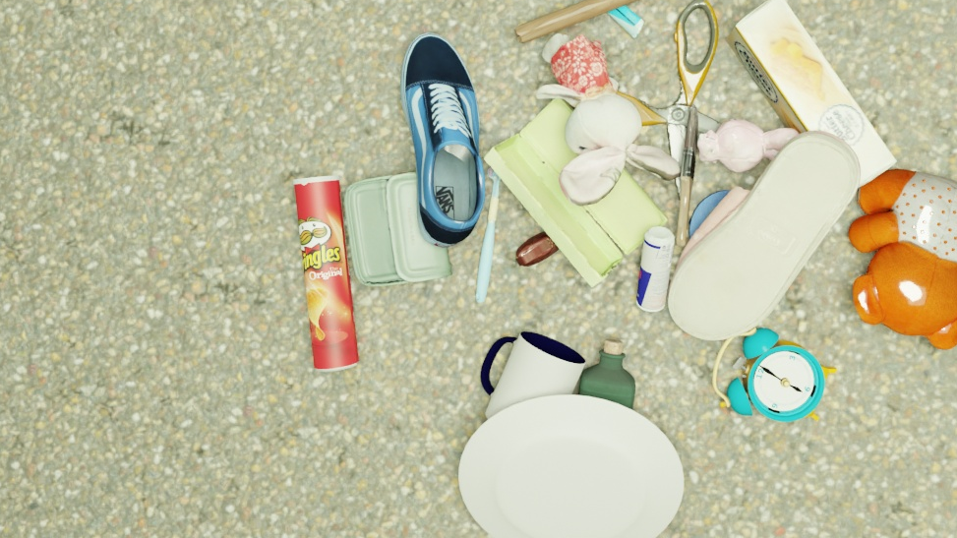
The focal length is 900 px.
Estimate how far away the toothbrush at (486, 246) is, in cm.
101.8
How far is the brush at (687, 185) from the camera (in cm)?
96.7
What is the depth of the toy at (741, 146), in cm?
96.5
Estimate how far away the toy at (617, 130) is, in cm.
94.7
